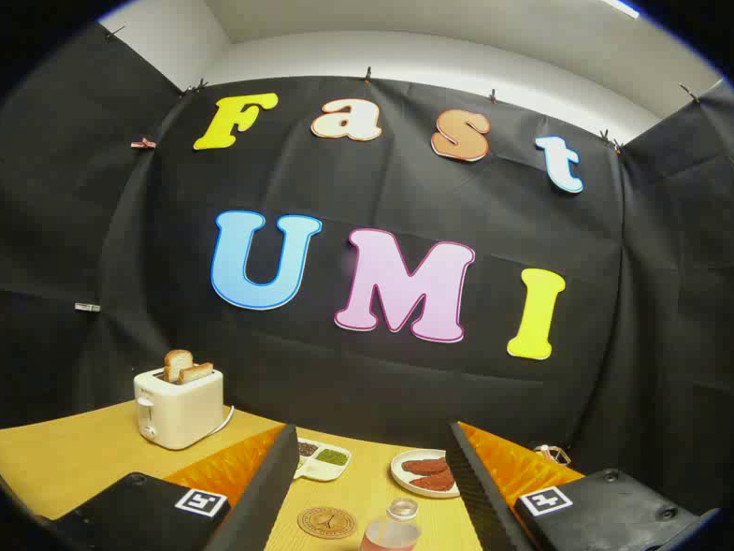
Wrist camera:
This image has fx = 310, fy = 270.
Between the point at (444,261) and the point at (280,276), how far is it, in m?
0.445 meters

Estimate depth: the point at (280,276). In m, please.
0.812 meters

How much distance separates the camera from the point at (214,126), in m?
0.940 meters

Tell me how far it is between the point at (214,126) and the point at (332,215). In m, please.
0.689 meters

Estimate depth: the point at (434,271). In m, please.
0.796 meters

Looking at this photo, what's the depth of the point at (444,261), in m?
0.801 meters

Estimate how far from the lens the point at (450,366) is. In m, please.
0.755 meters

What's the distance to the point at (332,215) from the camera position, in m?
0.840 meters

